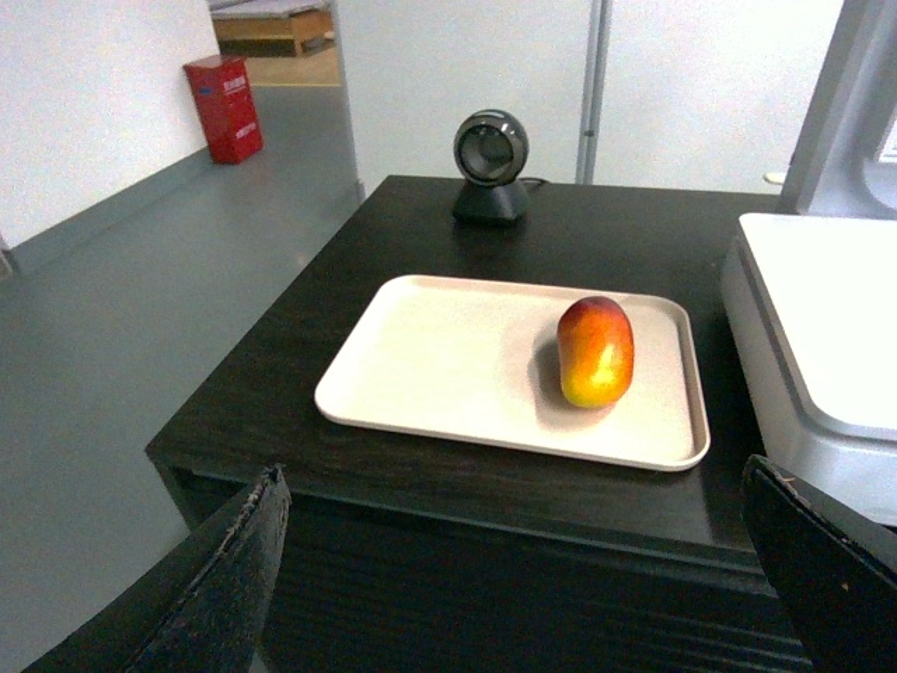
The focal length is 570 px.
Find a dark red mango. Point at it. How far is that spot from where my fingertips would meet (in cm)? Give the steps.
Where the fingertips would meet: pixel (510, 477), depth: about 10.0 cm
Dark red mango: pixel (596, 352), depth: about 42.3 cm
Forward = object depth - fingertip depth = 42.3 - 10.0 = 32.3 cm
Right of the fingertips: about 9.2 cm
Down from the fingertips: about -2.0 cm
Straight-line distance = sqrt(forward^2 + right^2 + down^2) = sqrt(32.3^2 + 9.2^2 + (-2.0)^2) = 33.6 cm
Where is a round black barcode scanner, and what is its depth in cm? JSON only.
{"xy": [491, 168], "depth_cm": 69.9}
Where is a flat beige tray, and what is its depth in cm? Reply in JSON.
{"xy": [449, 365], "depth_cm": 49.7}
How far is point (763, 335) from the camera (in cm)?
41.5
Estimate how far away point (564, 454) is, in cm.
40.7
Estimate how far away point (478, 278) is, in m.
0.622
